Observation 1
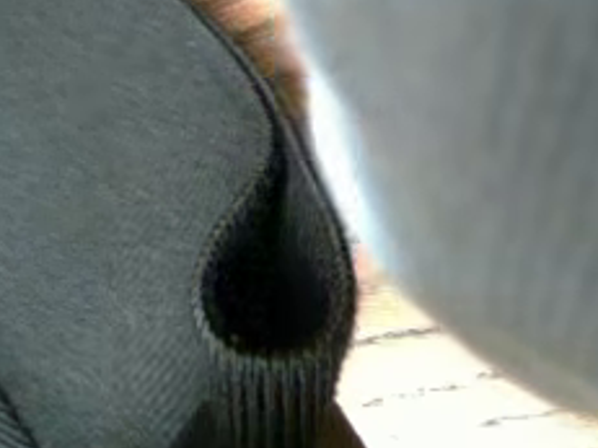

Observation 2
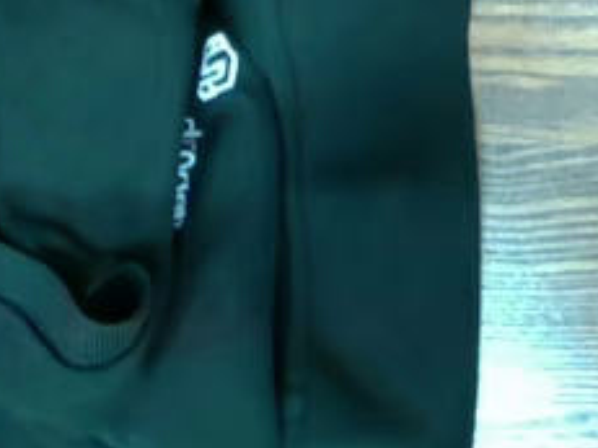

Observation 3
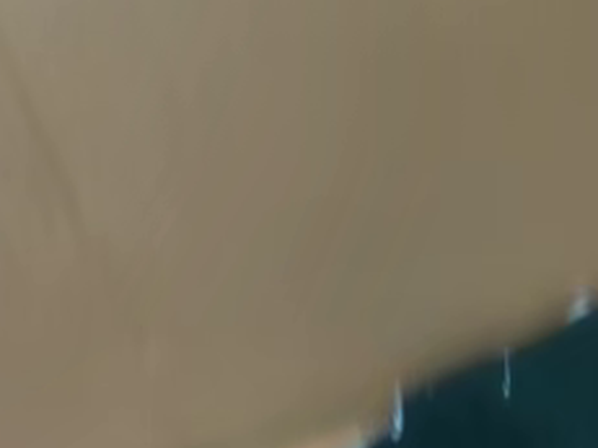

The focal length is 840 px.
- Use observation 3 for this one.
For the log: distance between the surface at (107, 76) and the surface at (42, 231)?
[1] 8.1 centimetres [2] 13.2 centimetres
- [2]
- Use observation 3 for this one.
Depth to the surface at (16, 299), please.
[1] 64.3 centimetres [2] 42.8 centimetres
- [1]
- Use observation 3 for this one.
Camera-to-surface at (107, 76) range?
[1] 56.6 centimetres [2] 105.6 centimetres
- [1]
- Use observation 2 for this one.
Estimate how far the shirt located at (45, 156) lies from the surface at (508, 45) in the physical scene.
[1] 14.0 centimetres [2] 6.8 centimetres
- [1]
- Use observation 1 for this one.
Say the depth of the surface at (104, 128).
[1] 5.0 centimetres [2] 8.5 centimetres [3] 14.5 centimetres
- [3]
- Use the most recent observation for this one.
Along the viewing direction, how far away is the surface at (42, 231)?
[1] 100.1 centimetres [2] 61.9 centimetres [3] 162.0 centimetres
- [2]
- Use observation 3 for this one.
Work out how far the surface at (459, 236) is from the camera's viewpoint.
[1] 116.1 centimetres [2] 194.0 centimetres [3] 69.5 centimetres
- [3]
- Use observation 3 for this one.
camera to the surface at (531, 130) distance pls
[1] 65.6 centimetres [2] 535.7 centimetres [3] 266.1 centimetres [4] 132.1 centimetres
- [1]
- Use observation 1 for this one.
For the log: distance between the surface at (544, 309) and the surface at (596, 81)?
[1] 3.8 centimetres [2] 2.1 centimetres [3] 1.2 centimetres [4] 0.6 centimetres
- [1]
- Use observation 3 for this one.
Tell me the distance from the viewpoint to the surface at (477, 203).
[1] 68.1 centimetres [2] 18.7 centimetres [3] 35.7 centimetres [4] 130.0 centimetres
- [1]
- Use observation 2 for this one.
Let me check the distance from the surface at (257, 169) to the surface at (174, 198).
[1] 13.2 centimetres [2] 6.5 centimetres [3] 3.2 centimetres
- [3]
